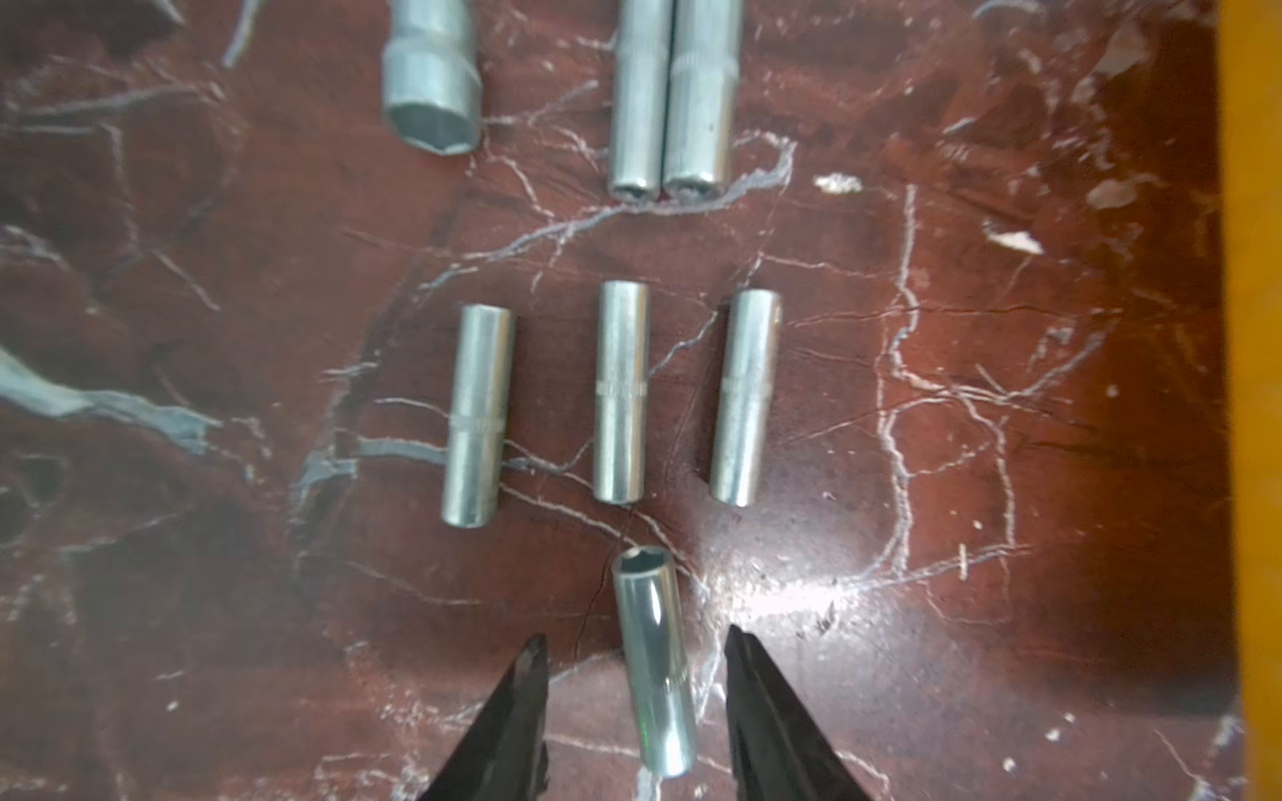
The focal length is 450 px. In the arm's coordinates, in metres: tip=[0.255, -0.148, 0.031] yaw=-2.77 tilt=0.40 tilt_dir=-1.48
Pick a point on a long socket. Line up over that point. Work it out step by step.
Long socket: at (483, 362)
Spot straight below the gripper: (636, 634)
Offset right in the picture ≈ -0.032 m
Offset up in the picture ≈ 0.058 m
Picture right, in the arm's axes = (cos(yaw), sin(yaw)) = (cos(-2.77), sin(-2.77)) = (-0.932, -0.363)
Picture up, in the arm's axes = (-sin(yaw), cos(yaw)) = (0.363, -0.932)
Move = offset right × picture right + offset up × picture up = -0.032 × (-0.932, -0.363) + 0.058 × (0.363, -0.932) = (0.051, -0.042) m
Target = tip + move = (0.255, -0.148) + (0.051, -0.042) = (0.306, -0.190) m
Distance to move = √(0.051² + (-0.042)²) = 0.066 m
Lined up before moving (within 0.02 m)? 0.066 ≥ 0.02, so no
